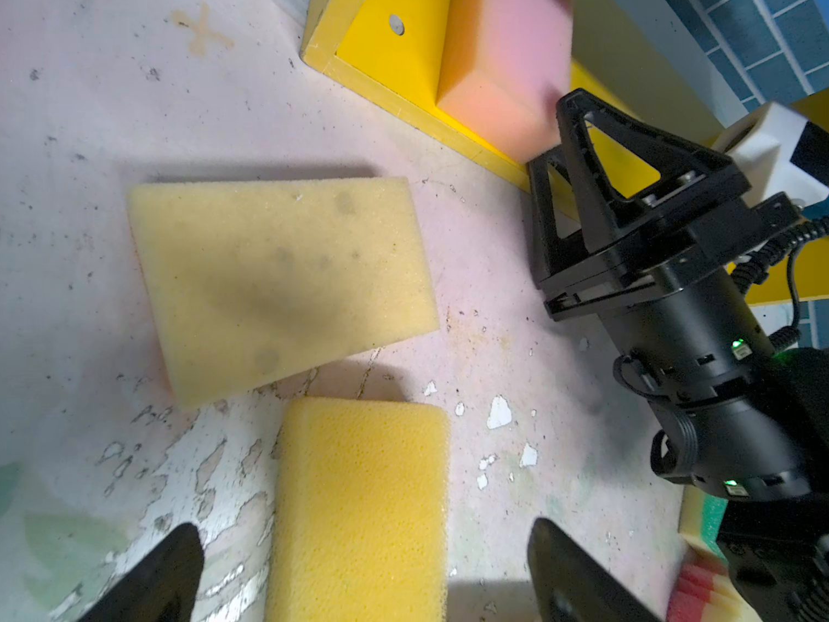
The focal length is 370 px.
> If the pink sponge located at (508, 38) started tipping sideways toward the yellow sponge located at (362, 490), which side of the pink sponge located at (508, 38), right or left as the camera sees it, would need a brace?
Left.
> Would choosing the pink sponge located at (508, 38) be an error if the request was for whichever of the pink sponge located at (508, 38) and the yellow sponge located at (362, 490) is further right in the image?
No.
